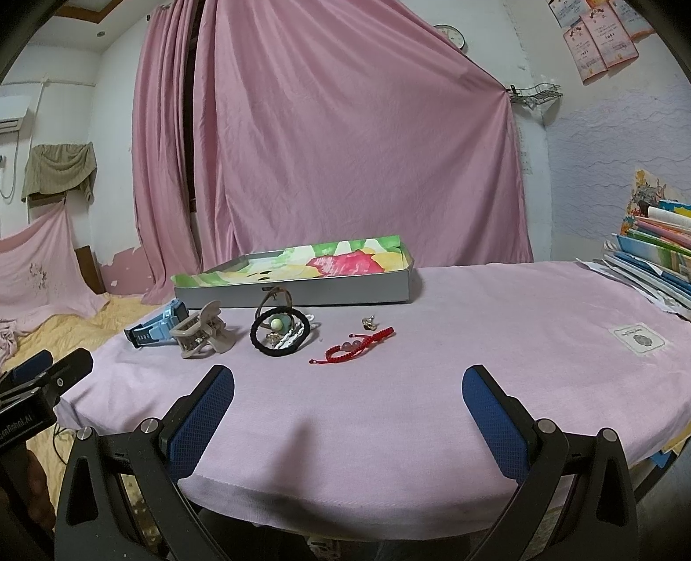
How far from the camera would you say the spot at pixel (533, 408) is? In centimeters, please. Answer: Estimated at 12.2 cm.
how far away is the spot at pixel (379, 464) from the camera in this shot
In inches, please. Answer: Around 4.4 in.
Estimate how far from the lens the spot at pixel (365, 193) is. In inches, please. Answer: About 43.8 in.
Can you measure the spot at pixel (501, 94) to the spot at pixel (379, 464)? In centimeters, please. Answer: 145.0 cm
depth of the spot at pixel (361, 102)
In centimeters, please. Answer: Estimated at 102.3 cm.
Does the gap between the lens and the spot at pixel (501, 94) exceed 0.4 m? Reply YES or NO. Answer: YES
